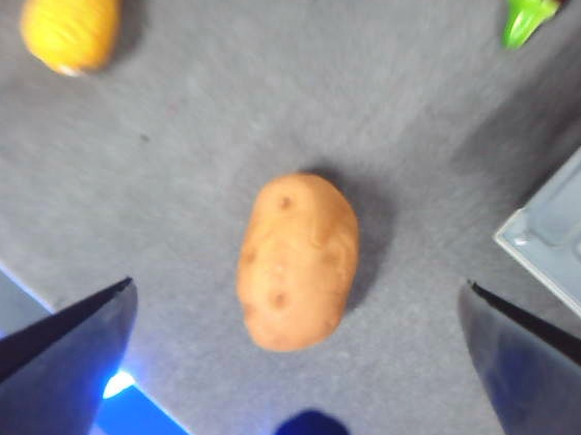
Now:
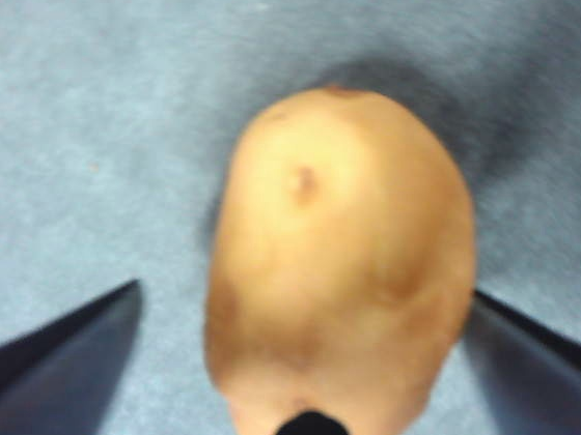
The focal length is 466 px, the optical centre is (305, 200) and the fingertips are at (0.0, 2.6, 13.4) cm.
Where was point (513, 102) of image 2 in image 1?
[383, 188]
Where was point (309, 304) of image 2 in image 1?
[284, 247]
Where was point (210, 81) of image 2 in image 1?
[244, 176]
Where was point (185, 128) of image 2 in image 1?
[229, 198]
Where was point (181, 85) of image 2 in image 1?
[230, 177]
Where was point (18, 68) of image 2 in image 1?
[153, 168]
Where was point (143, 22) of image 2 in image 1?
[216, 149]
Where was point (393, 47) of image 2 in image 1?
[328, 163]
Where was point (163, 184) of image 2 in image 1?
[216, 225]
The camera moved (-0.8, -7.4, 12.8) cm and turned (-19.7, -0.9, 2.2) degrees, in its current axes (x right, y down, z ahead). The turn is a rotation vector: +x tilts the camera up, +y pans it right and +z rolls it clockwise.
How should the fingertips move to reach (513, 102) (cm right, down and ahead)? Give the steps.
Match in image 1: (383, 188)
Lens distortion: small
With the camera's turn undone = (383, 188) rotated by (19.7, 0.9, -2.2) degrees = (393, 16)
Disparity in x = 393 - 513 = -120 px
Pixels from centre = 393 - 305 = 88 px
Depth = (focal length * move right - pixels from centre * move ahead) / disparity = (466 * (-0.8) - 88 * 12.8) / (-120) = (-372.8 - 1126.4) / (-120) = -1499.2 / (-120) = 12.5 cm
Right of the camera = (x - centre x) * depth / focal length = (513 - 305) * 12.5 / 466 = 5.6 cm
Down from the camera = (y - centre y) * depth / focal length = (102 - 200) * 12.5 / 466 = -2.6 cm
Offset = (right, down, depth) - fingertips = (5.6, -2.6, 12.5) - (0.0, 2.6, 13.4) = (5.6, -5.2, -0.9) cm
Would the fingertips close on that exact spot? no
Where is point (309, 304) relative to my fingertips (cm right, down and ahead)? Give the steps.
Match in image 1: (284, 247)
Lens distortion: small
With the camera's turn undone = (284, 247) rotated by (19.7, 0.9, -2.2) degrees = (290, 85)
Disparity in y = 85 - 304 = -219 px
Pixels from centre = 85 - 200 = -115 px
Depth = (focal length * move down - pixels from centre * move ahead) / disparity = (466 * (-7.4) - (-115) * 12.8) / (-219) = (-3448.4 - (-1472)) / (-219) = -1976.4 / (-219) = 9.0 cm
Right of the camera = (x - centre x) * depth / focal length = (309 - 305) * 9.0 / 466 = 0.1 cm
Down from the camera = (y - centre y) * depth / focal length = (304 - 200) * 9.0 / 466 = 2.0 cm
Offset = (right, down, depth) - fingertips = (0.1, 2.0, 9.0) - (0.0, 2.6, 13.4) = (0.1, -0.6, -4.4) cm
Would the fingertips close on that exact spot? no
